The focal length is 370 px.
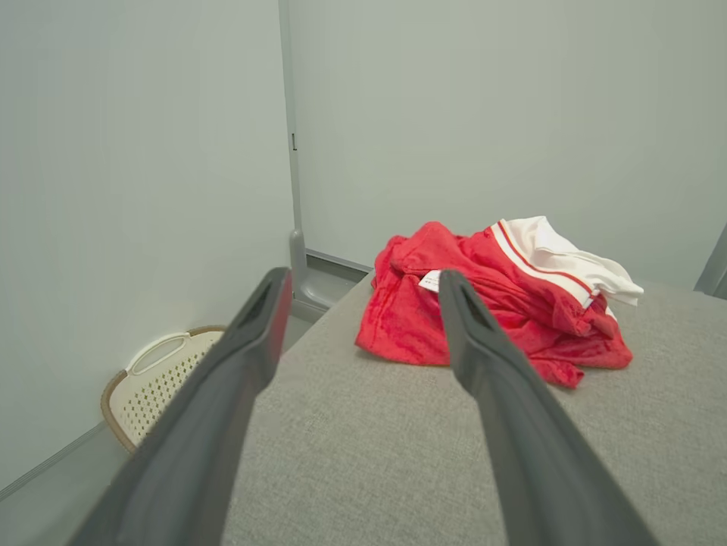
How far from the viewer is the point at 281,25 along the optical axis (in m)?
0.642

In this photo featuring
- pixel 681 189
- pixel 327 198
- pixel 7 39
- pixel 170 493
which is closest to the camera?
pixel 170 493

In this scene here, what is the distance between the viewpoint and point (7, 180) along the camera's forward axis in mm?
378

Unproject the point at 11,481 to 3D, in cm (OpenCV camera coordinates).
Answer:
(-48.3, 28.7, 47.6)

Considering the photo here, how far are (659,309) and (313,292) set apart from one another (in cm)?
65.9

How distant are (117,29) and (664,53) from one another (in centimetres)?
80.9

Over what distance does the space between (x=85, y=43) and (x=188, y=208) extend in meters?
0.253

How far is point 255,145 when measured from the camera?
0.674 m

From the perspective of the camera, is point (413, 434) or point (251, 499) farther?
point (413, 434)

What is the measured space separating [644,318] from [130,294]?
0.673 m

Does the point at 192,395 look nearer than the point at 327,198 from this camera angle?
Yes

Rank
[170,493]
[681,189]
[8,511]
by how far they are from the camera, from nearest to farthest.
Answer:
[170,493]
[8,511]
[681,189]

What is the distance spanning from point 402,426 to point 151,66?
0.538 metres

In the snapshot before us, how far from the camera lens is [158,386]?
63.7 centimetres

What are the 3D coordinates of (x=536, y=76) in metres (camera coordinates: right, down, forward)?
(0.322, -0.366, 0.676)

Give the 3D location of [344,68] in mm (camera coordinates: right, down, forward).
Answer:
(-42, -470, 831)

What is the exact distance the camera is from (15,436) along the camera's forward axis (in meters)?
0.465

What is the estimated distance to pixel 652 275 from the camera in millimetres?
728

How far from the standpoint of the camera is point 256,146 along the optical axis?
67.7 cm

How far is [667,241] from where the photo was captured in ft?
2.281

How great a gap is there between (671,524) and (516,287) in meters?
0.186

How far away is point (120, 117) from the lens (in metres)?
0.459

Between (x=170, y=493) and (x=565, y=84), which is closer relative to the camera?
(x=170, y=493)
